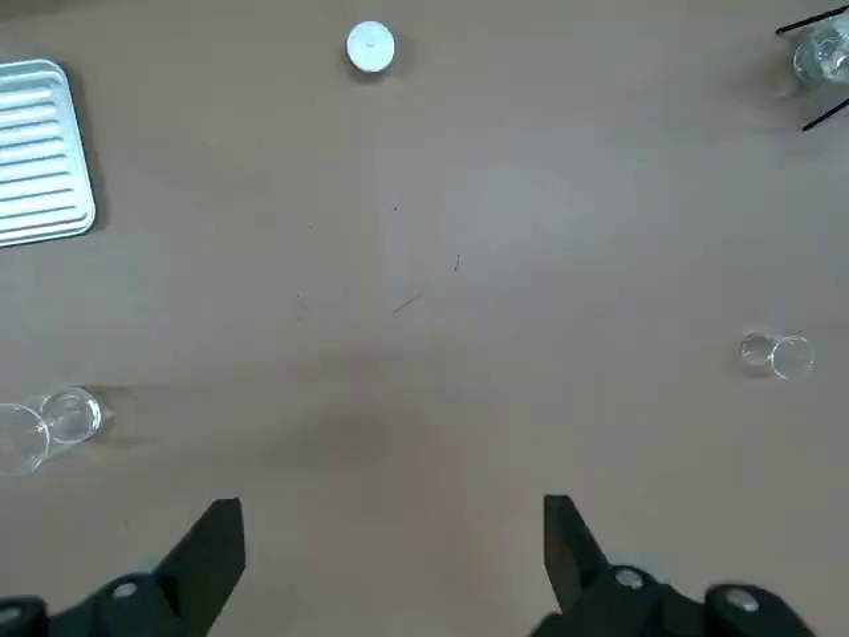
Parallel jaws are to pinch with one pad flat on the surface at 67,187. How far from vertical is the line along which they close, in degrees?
2°.
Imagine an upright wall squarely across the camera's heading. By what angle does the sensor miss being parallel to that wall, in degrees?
85°.
